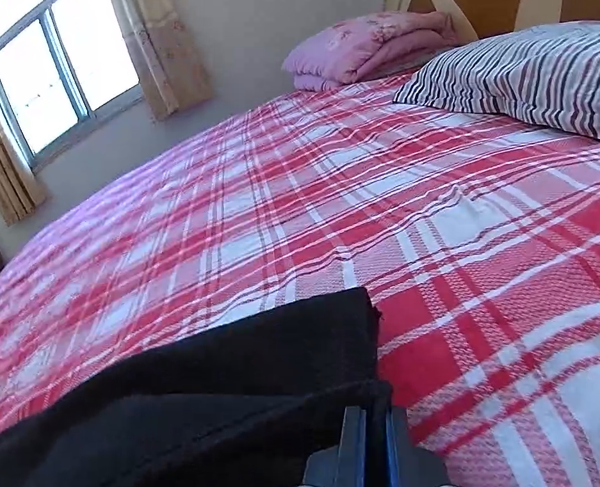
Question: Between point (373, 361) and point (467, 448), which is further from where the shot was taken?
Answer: Point (373, 361)

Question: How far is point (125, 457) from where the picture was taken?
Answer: Approx. 0.167 m

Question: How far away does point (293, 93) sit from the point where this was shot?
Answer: Approx. 1.434 m

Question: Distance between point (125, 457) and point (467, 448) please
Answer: Approx. 0.165 m

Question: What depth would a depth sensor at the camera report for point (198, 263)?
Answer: Approx. 0.425 m

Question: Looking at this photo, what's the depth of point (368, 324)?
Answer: Approx. 0.180 m

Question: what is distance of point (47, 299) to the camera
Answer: Approx. 0.621 m

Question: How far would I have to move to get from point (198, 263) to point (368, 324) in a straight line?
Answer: Approx. 0.284 m

